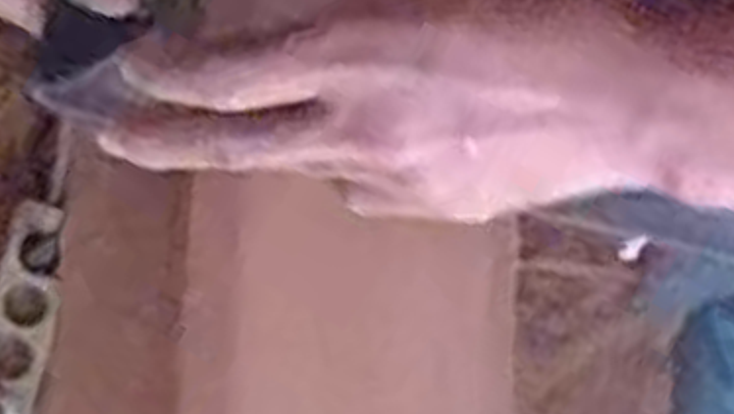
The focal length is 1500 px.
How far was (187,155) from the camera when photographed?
1.494 ft

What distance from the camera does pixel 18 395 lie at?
3.742 ft

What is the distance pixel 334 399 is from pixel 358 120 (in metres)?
0.117

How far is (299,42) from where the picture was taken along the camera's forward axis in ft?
1.383

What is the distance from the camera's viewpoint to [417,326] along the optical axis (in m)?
0.507

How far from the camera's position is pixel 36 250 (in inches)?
45.55

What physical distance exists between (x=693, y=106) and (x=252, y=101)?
12.2 cm

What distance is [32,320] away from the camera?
114.2cm

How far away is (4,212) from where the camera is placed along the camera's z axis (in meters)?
1.209

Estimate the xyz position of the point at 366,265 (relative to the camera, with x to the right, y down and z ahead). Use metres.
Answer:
(0.000, 0.020, 0.508)

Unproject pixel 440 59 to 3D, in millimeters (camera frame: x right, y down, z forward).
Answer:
(20, -40, 412)

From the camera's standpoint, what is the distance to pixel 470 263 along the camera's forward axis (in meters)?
0.513

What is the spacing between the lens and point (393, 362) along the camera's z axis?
0.504 metres

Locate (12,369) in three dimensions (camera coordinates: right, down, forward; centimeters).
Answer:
(-27.1, 12.5, 114.8)

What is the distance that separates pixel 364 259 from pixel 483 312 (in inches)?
1.77

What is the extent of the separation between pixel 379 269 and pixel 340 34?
115mm

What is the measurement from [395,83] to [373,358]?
123 mm
